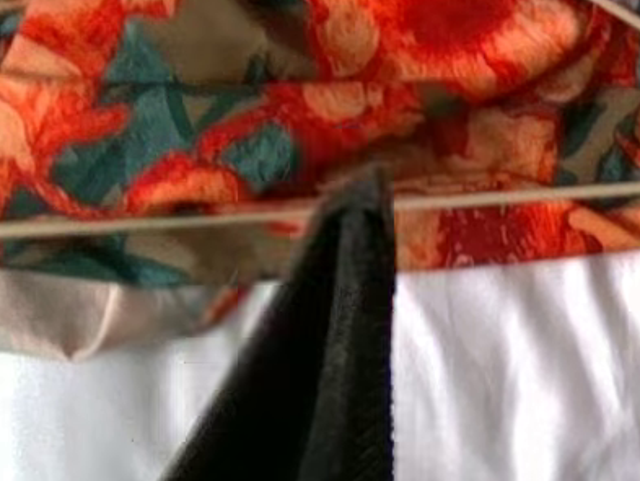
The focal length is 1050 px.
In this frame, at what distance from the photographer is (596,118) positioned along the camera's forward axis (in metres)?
0.379

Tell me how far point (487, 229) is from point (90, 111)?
0.447 ft

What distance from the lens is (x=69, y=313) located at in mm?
383

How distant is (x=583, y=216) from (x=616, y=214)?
14mm

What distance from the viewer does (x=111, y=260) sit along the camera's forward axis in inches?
14.64

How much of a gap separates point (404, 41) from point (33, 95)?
112mm

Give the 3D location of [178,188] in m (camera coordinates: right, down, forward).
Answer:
(-0.040, -0.015, 0.333)

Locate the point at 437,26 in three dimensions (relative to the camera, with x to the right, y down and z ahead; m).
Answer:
(0.039, -0.071, 0.355)

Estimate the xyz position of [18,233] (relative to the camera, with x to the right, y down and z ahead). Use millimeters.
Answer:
(-87, -2, 352)

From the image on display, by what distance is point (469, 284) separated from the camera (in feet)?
1.284

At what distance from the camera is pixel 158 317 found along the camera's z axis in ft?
1.266

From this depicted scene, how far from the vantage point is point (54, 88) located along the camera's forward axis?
326mm

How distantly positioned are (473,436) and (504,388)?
0.021m

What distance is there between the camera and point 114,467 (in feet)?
1.294

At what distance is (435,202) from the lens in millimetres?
371

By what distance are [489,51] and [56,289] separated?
0.533 ft

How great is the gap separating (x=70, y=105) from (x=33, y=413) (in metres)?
0.118

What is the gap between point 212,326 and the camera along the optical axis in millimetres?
392
